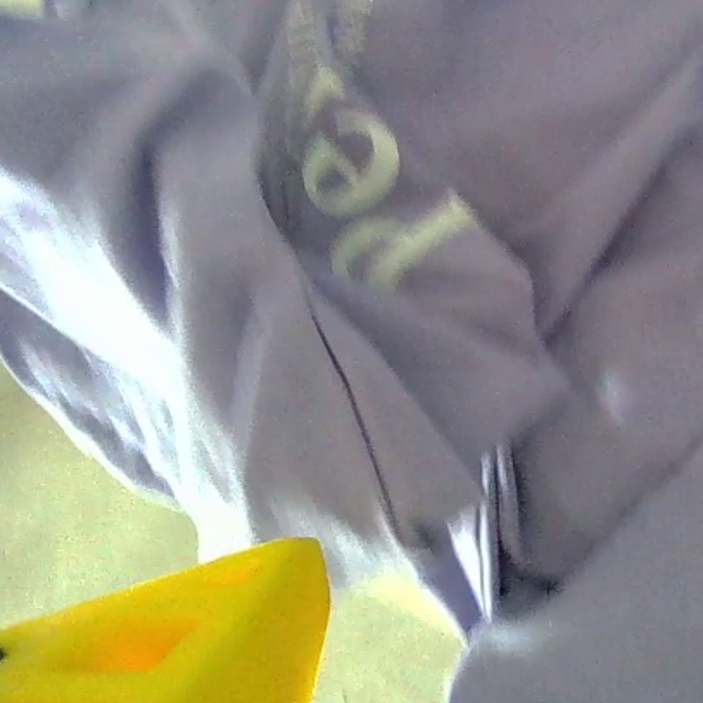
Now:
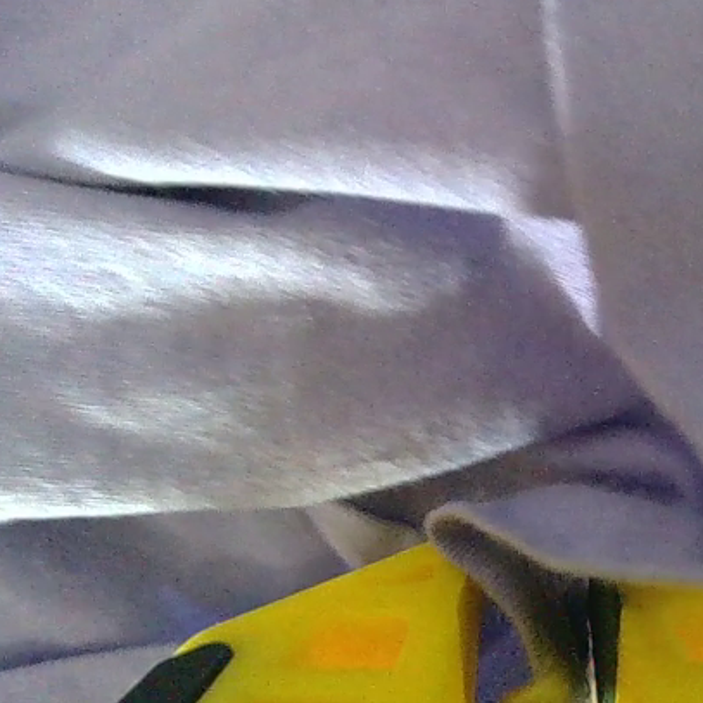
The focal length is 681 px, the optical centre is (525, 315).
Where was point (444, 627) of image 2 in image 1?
on the gripper
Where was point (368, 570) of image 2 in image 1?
on the gripper
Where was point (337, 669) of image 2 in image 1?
on the gripper
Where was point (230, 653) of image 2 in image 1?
on the gripper
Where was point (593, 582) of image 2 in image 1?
on the gripper
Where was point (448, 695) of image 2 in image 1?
on the gripper
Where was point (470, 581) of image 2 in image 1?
on the gripper
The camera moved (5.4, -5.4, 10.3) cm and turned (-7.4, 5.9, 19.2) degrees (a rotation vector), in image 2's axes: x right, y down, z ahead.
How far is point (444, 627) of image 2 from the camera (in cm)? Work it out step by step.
Same point in image 1: it moves with the camera, so can't triangulate
Depth ≈ 6.7 cm
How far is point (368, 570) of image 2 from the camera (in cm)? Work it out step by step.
Same point in image 1: it moves with the camera, so can't triangulate
Depth ≈ 7.8 cm
